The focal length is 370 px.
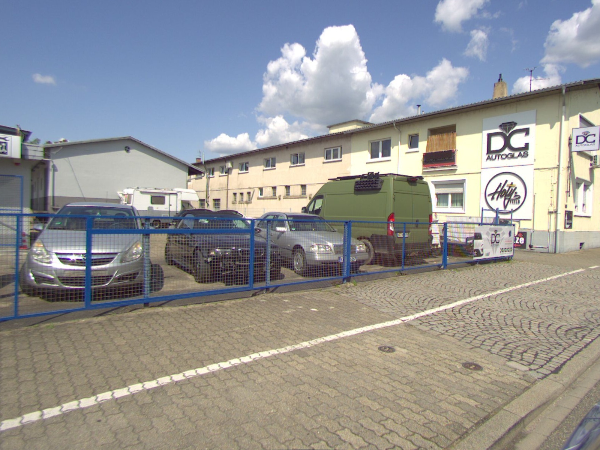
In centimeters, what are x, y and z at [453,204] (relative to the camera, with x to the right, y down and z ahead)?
(871, -115, 2097)

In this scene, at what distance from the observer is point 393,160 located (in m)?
23.7

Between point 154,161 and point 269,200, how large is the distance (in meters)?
10.6

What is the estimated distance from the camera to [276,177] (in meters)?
33.6

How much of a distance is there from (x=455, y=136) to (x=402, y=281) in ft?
48.7

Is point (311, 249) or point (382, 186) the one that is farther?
point (382, 186)

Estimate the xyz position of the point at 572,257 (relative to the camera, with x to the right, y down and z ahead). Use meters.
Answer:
(10.94, 1.25, 14.70)

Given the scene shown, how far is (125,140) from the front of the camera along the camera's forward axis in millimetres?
31618

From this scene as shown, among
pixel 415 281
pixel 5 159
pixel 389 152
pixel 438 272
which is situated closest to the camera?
pixel 415 281

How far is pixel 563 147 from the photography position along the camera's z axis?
16489 millimetres

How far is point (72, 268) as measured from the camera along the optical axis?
5.34 meters

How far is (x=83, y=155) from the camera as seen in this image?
29761 millimetres

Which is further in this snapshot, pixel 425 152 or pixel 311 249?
pixel 425 152

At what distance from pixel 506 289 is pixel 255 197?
99.2ft

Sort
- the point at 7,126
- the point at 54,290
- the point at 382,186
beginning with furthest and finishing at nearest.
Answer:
the point at 7,126 → the point at 382,186 → the point at 54,290

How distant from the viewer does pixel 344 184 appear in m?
11.6

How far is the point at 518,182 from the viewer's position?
17872 millimetres

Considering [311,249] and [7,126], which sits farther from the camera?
[7,126]

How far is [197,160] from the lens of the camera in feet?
176

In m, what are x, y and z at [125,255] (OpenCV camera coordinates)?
(-2.70, 0.45, 5.84)

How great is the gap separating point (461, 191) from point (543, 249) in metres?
5.01

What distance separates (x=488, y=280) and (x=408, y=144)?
15.7 m

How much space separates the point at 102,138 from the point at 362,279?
1145 inches
